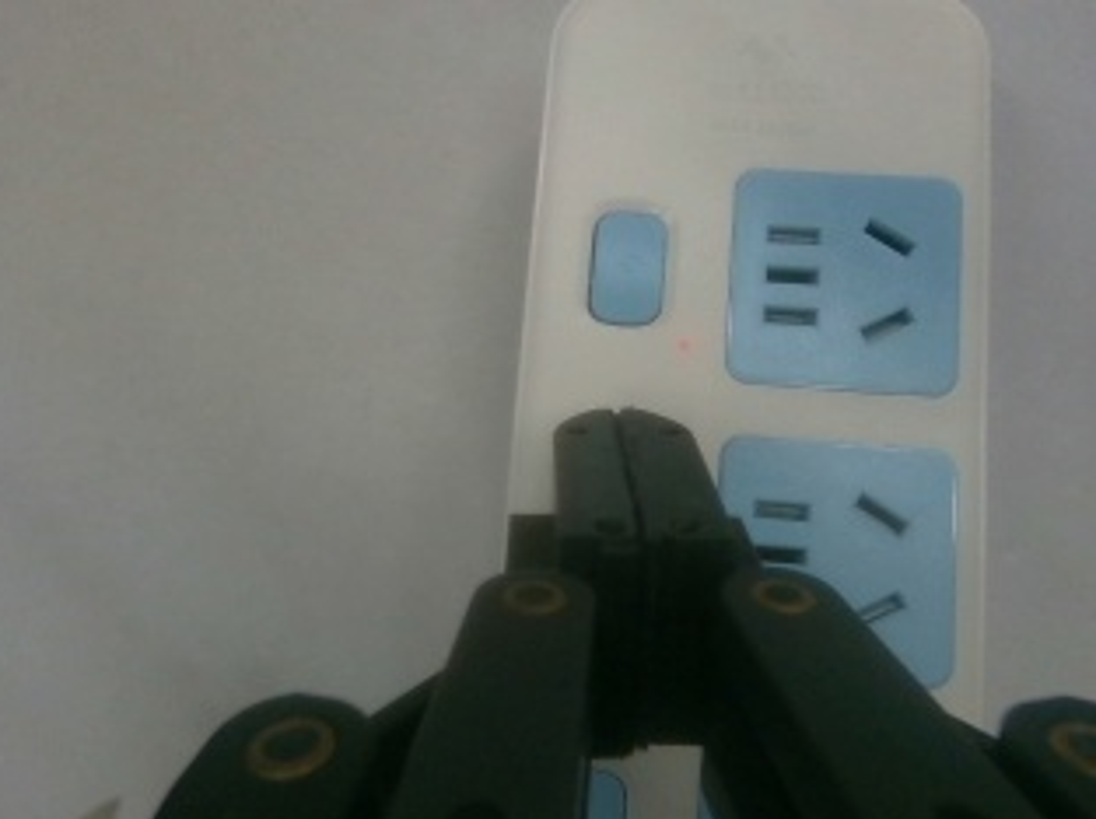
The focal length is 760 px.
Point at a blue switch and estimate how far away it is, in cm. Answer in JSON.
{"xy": [628, 253], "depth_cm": 11.8}
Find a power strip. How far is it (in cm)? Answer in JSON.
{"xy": [758, 295], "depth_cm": 11.5}
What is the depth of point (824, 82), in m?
0.119
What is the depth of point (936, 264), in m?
0.114
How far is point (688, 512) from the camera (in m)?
0.078
